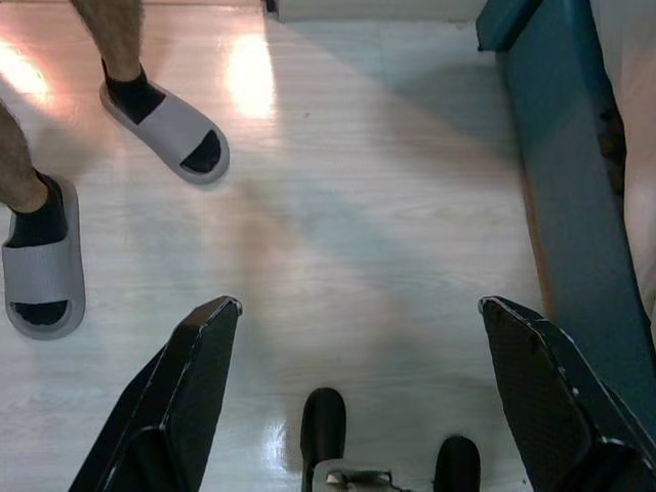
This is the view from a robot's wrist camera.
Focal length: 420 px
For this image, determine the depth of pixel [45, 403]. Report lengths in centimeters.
The camera is 59.6 cm from pixel [45, 403].

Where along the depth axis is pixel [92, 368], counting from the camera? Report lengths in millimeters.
Pixel [92, 368] sits about 613 mm away.

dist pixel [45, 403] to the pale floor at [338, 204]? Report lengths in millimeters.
Around 533 mm.

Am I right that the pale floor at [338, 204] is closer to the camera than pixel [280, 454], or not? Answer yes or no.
no

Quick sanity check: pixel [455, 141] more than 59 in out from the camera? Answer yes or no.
no

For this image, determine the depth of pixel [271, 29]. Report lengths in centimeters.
It's about 81.2 cm away.

